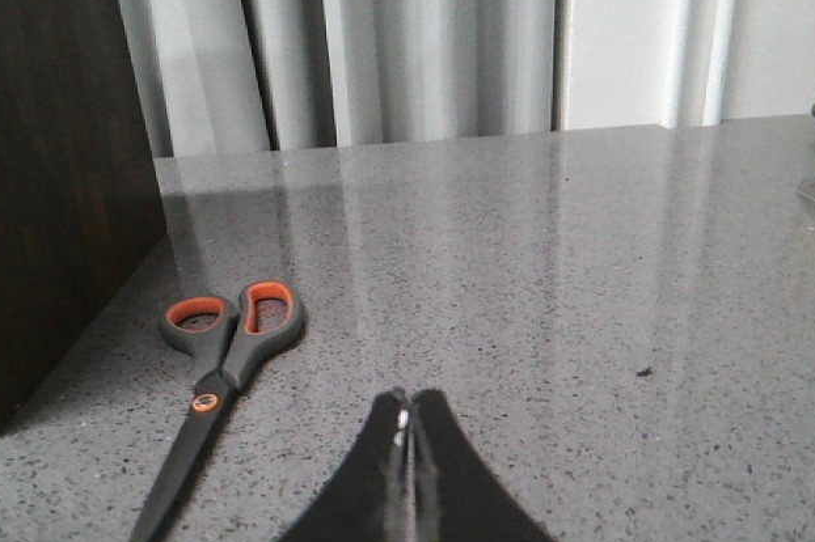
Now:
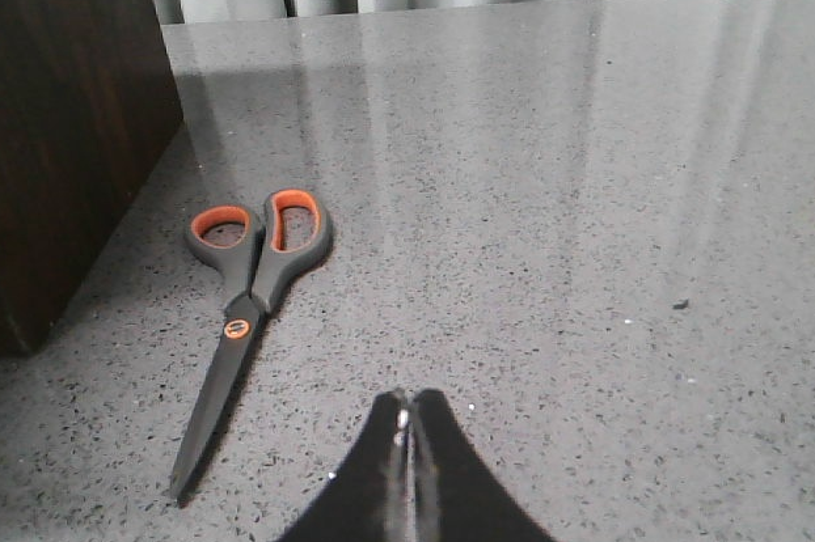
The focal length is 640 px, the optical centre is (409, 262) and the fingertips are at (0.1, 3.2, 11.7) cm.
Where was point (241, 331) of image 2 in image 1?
[210, 404]
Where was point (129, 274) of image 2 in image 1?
[100, 361]
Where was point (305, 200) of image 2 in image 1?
[281, 292]
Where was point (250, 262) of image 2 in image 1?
[223, 344]
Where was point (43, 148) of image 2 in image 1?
[29, 235]
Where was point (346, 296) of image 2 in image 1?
[317, 374]
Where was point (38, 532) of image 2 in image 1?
out of view
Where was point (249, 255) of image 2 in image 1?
[222, 338]
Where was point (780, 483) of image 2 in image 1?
[752, 529]
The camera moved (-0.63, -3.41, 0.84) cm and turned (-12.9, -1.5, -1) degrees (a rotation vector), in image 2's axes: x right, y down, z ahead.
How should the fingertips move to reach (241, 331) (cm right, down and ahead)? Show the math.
In image 1: (210, 404)
Lens distortion: small
Without the rotation = (210, 404) rotated by (12.9, 1.5, 1) degrees = (232, 254)
Shift in y = 254 − 331 = -77 px
Pixels from centre = 254 − 262 = -8 px
Depth = (focal length × move down − pixels from centre × move ahead) / shift = (640 × (-3.41) − (-8) × 0.84) / (-77) = (-2182.4 − (-6.72)) / (-77) = -2175.68 / (-77) = 28.3 cm
Right of the camera = (x − centre x) × depth / focal length = (241 − 409) × 28.3 / 640 = -7.4 cm
Down from the camera = (y − centre y) × depth / focal length = (331 − 262) × 28.3 / 640 = 3.1 cm
Offset = (right, down, depth) − fingertips = (-7.4, 3.1, 28.3) − (0.1, 3.2, 11.7) = (-7.5, -0.1, 16.6) cm
Between the fingers? no
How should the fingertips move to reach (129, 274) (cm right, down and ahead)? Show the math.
In image 1: (100, 361)
Lens distortion: small
Without the rotation = (100, 361) rotated by (12.9, 1.5, 1) degrees = (122, 211)
Shift in y = 211 − 274 = -63 px
Pixels from centre = 211 − 262 = -51 px
Depth = (focal length × move down − pixels from centre × move ahead) / shift = (640 × (-3.41) − (-51) × 0.84) / (-63) = (-2182.4 − (-42.84)) / (-63) = -2139.56 / (-63) = 34.0 cm
Right of the camera = (x − centre x) × depth / focal length = (129 − 409) × 34.0 / 640 = -14.9 cm
Down from the camera = (y − centre y) × depth / focal length = (274 − 262) × 34.0 / 640 = 0.6 cm
Offset = (right, down, depth) − fingertips = (-14.9, 0.6, 34.0) − (0.1, 3.2, 11.7) = (-15.0, -2.6, 22.3) cm
Between the fingers? no
